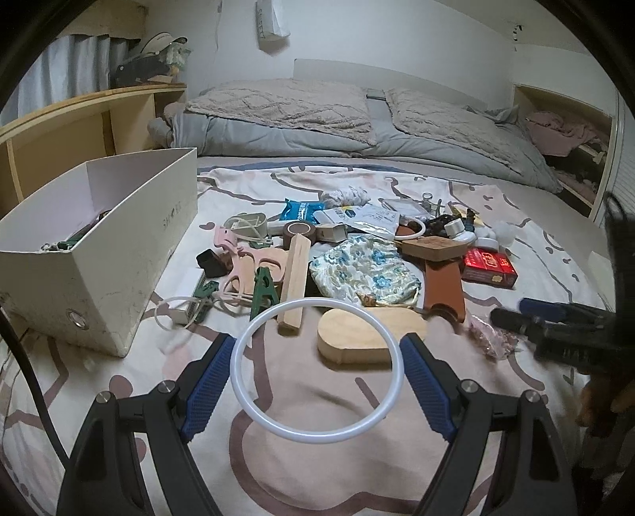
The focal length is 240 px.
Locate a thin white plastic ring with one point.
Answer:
[318,369]

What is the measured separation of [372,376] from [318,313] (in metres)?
0.078

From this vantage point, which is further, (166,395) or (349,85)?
(349,85)

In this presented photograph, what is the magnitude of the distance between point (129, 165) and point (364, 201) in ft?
1.374

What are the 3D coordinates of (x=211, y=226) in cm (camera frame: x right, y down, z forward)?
(-15.9, -7.0, 34.9)

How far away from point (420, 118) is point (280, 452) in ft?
3.461

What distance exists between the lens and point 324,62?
0.845 m

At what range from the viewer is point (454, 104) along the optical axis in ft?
2.874

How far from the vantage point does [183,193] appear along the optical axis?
298 millimetres

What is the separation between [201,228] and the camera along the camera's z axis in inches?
13.48

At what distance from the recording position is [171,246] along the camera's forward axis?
10.95 inches

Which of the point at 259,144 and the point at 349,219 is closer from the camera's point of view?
the point at 349,219

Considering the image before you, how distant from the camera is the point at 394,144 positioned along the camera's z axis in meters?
0.763

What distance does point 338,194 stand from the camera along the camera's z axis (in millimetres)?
372

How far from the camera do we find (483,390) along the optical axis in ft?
0.211

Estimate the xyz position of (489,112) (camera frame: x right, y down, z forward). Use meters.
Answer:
(1.044, -0.953, 0.936)

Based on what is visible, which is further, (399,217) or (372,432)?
(399,217)

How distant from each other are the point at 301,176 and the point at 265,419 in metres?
0.463
